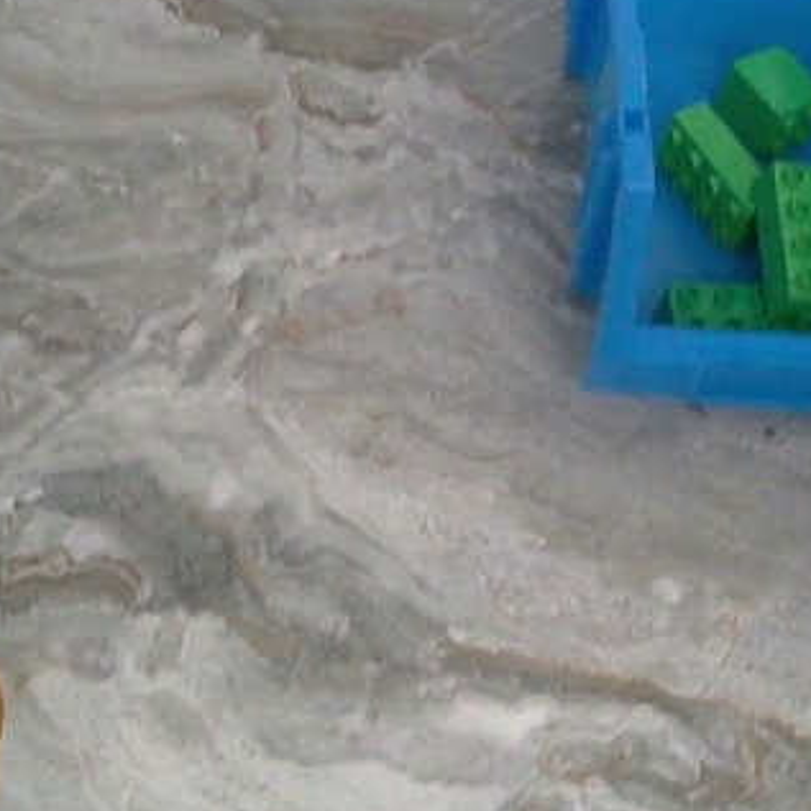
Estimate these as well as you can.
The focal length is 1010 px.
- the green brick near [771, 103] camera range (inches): 19
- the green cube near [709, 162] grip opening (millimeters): 33
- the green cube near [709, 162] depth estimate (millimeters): 454
